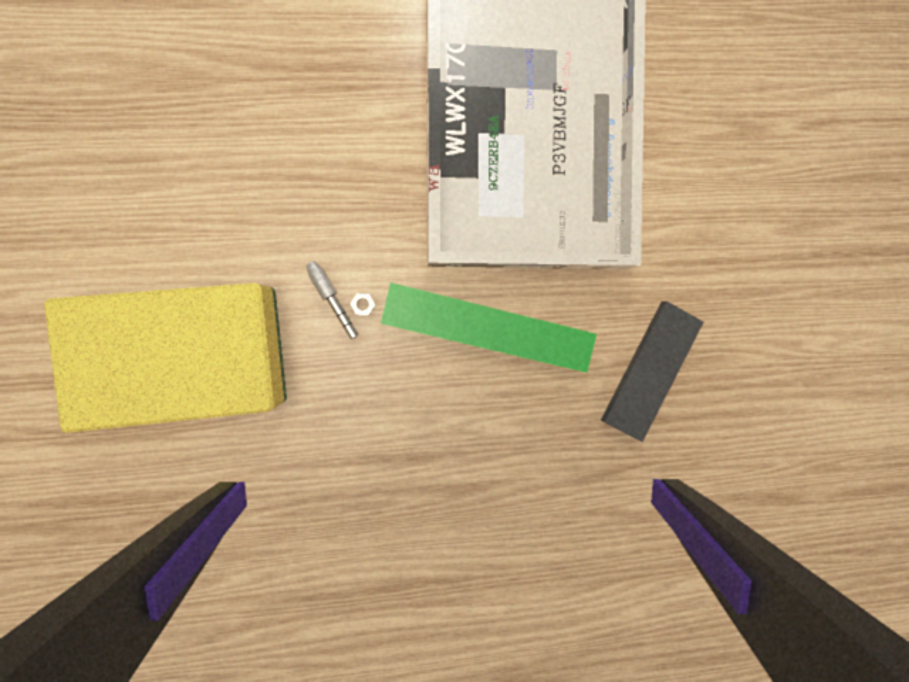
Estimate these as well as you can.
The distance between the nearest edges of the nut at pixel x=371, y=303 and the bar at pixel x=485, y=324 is 0.6 cm.
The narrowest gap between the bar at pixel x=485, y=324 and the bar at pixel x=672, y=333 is 2.6 cm.
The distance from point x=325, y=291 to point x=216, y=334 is 6.5 cm.
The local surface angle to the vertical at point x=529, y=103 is 90°.
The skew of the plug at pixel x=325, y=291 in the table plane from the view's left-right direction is 60°.
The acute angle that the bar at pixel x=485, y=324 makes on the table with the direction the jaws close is 14°.
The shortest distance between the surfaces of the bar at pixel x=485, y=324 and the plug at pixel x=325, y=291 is 1.5 cm.
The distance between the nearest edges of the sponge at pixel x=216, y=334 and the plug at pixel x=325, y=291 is 2.3 cm.
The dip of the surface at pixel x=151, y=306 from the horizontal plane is 0°.
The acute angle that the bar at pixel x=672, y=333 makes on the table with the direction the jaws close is 62°.
